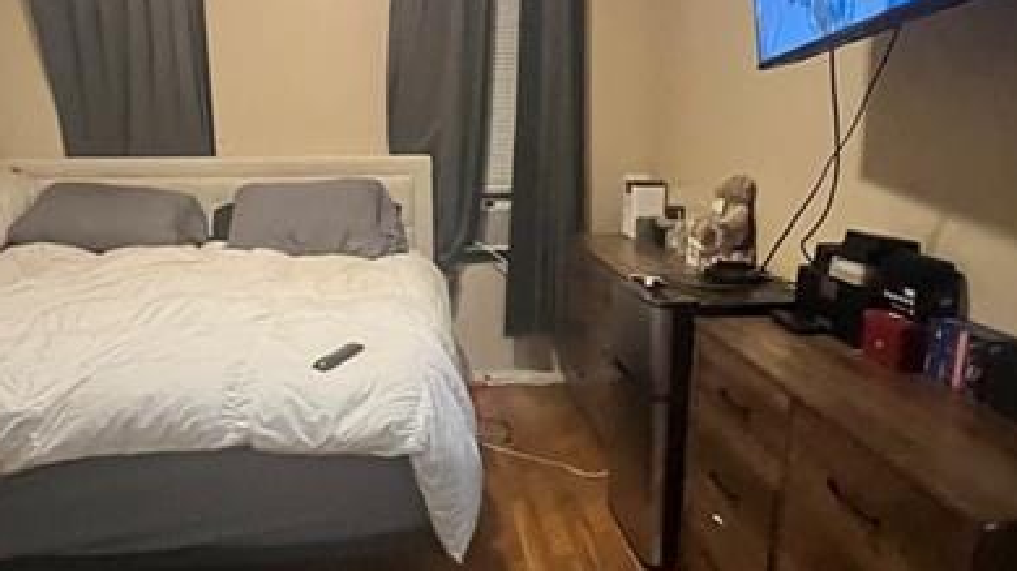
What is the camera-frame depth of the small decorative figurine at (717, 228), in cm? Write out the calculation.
Edge pixels: (732, 175), (731, 266)
Real size across the view: about 27.2 cm
Size in pixels = sqrt((732 - 731)^2 + (266 - 175)^2) = 91 px
Focal length: about 810 px
Depth = focal length * real size / size in pixels = 810 * 27.2 / 91 = 242.1 cm
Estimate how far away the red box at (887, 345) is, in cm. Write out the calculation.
Edge pixels: (890, 310), (890, 372)
Real size across the view: about 12.2 cm
Size in pixels = 372 - 310 = 62 px
Depth = focal length * real size / size in pixels = 810 * 12.2 / 62 = 159.4 cm
